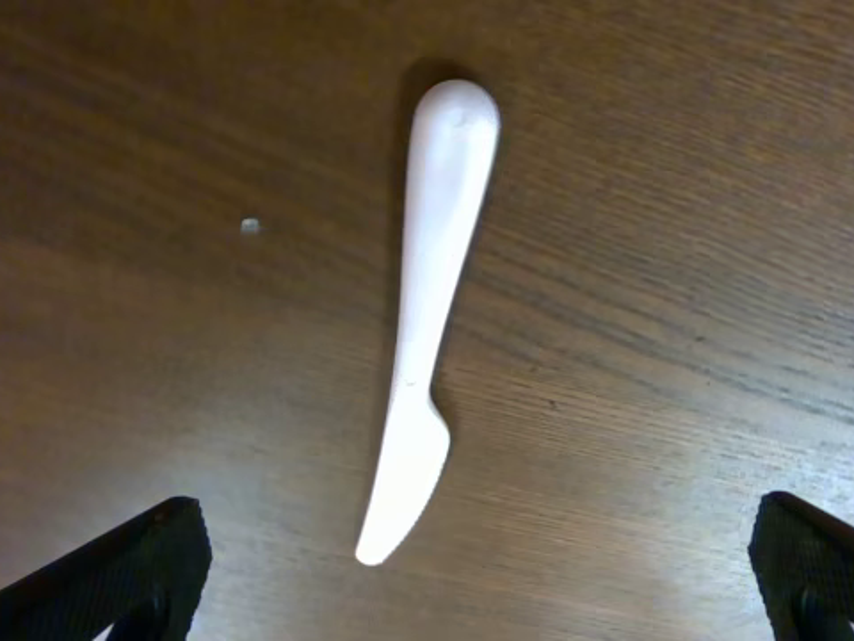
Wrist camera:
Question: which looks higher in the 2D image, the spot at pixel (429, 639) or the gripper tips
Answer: the gripper tips

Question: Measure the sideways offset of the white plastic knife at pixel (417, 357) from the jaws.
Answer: 0.020 metres to the left

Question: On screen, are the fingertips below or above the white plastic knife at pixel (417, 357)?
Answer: below

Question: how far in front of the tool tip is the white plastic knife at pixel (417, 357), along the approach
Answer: 0.086 metres

